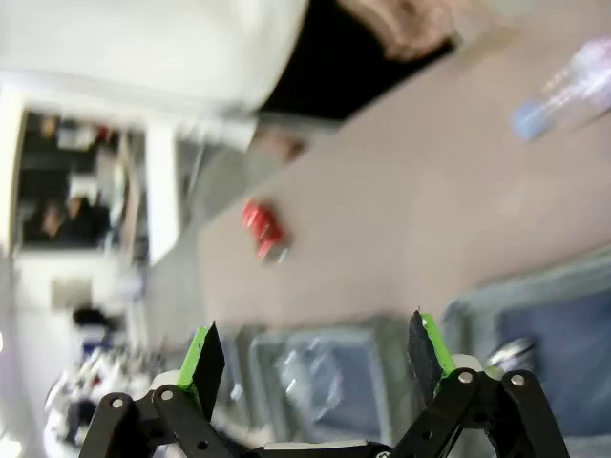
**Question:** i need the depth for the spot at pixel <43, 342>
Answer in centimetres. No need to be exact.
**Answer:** It's 399 cm away.

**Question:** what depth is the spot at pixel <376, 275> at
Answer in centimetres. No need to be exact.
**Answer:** Maybe 48 cm.

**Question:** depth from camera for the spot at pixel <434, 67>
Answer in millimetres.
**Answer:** 380 mm from the camera.

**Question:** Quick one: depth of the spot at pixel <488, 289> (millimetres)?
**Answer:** I'd say 280 mm.

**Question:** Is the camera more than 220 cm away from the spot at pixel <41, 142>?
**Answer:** Yes

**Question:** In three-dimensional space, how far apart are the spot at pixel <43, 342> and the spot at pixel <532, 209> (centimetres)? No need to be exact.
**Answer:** Just about 572 cm.

